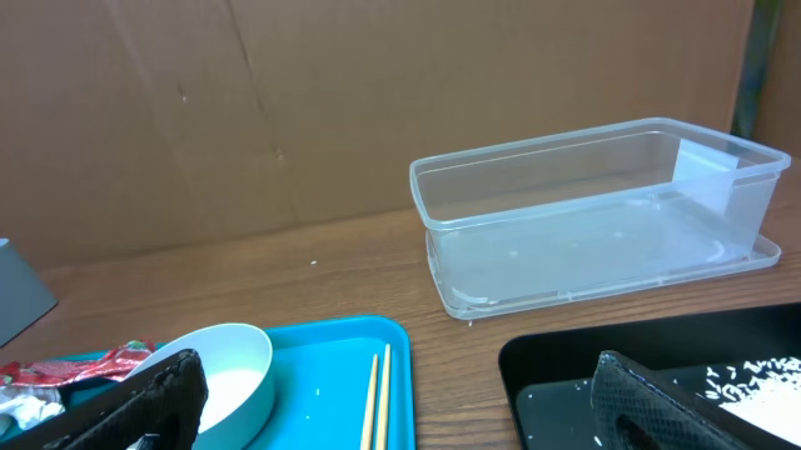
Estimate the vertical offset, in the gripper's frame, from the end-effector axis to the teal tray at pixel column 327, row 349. down 18.9 centimetres
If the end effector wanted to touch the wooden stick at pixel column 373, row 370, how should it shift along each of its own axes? left 2.0 centimetres; down 17.8 centimetres; forward 18.1 centimetres
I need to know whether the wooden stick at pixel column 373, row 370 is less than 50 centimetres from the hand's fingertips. yep
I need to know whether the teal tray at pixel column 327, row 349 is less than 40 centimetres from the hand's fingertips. yep
